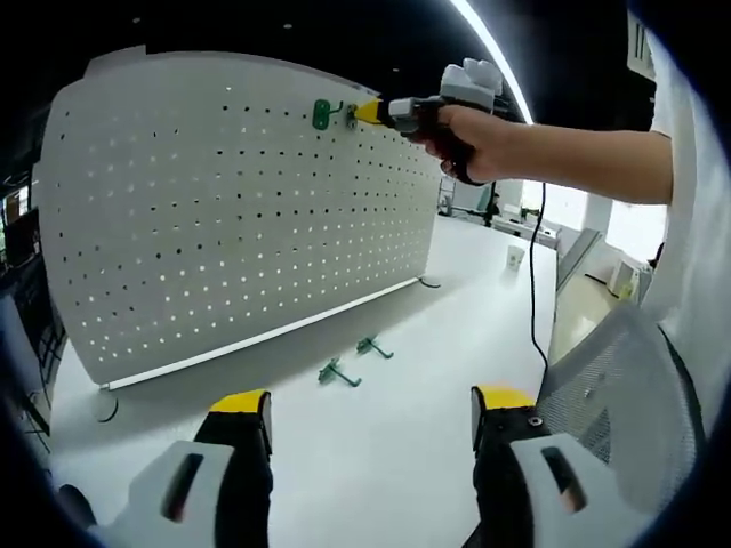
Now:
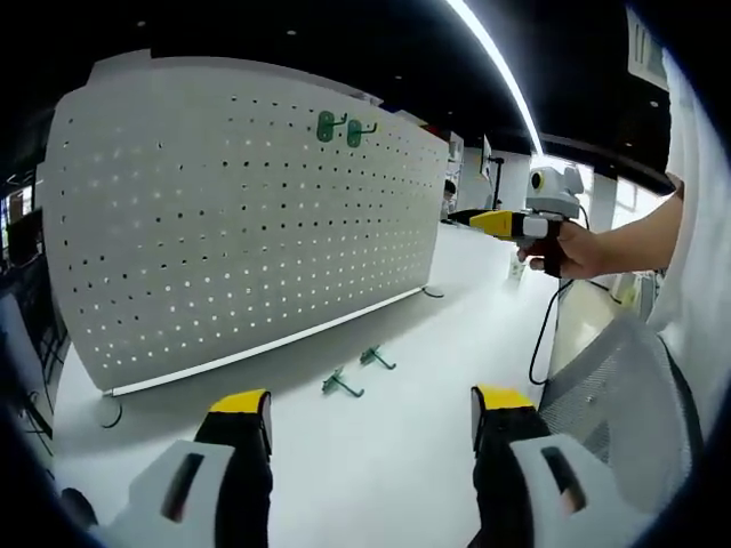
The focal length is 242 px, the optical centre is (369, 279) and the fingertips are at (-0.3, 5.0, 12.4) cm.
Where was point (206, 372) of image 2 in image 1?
[202, 363]
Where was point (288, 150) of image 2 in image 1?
[283, 138]
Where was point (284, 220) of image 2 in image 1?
[280, 208]
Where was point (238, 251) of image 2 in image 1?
[233, 239]
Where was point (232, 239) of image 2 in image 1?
[227, 226]
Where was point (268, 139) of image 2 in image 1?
[264, 127]
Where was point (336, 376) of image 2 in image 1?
[333, 365]
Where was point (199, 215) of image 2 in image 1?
[194, 203]
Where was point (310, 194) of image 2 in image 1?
[305, 182]
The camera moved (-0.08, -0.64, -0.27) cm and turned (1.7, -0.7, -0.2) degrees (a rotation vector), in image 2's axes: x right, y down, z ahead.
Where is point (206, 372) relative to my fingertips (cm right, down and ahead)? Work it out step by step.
Match in image 1: (202, 363)
Lens distortion: too large to triangulate
Depth by eye ≈ 25.7 cm
Right of the camera ≈ -22.3 cm
Down from the camera ≈ 12.7 cm
From the fingertips = (right, down, depth) - fingertips = (-22.3, 12.7, 25.7) - (-0.3, 5.0, 12.4) = (-22.0, 7.7, 13.3) cm
Between the fingers? no
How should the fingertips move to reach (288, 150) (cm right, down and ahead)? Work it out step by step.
Match in image 1: (283, 138)
Lens distortion: too large to triangulate
Depth by eye ≈ 25.2 cm
Right of the camera ≈ -9.9 cm
Down from the camera ≈ -15.7 cm
From the fingertips = (right, down, depth) - fingertips = (-9.9, -15.7, 25.2) - (-0.3, 5.0, 12.4) = (-9.6, -20.7, 12.8) cm
Between the fingers? no
